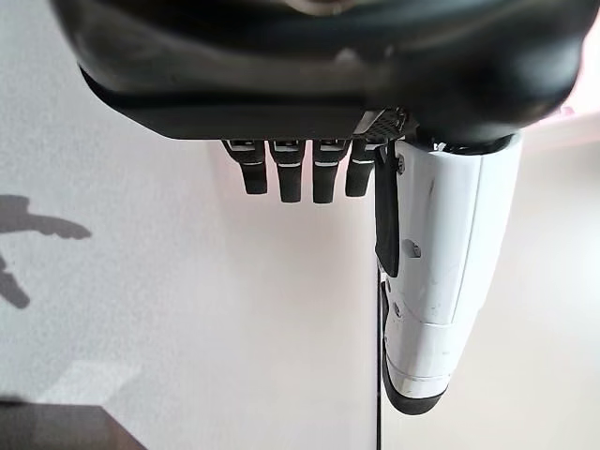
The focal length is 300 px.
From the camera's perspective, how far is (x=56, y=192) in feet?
1.558

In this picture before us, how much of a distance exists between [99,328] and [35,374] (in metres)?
0.096

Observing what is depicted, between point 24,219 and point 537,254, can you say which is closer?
point 24,219

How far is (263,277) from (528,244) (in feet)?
3.456

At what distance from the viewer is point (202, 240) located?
0.706 meters

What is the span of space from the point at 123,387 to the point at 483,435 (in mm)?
1351

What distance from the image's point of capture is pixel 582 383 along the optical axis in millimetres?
1081

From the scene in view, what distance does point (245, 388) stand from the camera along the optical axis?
2.524ft

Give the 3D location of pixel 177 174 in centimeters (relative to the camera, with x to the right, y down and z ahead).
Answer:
(-28.8, -10.1, 66.6)

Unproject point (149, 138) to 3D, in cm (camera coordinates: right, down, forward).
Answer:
(-32.5, -16.8, 61.9)

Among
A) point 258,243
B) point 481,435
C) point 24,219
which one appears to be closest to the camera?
point 24,219

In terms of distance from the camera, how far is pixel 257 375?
810 millimetres

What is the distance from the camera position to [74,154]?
19.76 inches

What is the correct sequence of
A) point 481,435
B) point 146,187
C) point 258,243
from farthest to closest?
1. point 481,435
2. point 258,243
3. point 146,187

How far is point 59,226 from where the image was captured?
47.4cm

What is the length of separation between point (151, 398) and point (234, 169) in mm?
545

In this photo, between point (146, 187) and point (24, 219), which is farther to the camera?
point (146, 187)

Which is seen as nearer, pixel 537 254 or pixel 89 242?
pixel 89 242

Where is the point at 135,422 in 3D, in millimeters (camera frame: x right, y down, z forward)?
(-311, 362, 541)

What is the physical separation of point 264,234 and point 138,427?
1.691 feet

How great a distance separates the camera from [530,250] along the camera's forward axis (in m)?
1.192

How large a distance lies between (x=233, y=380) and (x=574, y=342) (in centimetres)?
121.7

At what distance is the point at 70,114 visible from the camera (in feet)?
1.650
